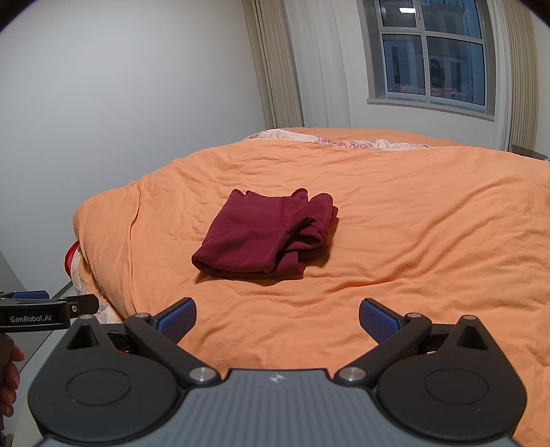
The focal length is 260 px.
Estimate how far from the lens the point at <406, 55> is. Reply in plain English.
Roughly 7.6 feet.
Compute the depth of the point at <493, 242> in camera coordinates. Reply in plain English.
1.2 feet from the camera.
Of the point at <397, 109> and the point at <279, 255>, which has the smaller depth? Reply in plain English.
Looks like the point at <279, 255>.
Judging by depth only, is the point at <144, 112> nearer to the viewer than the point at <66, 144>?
No
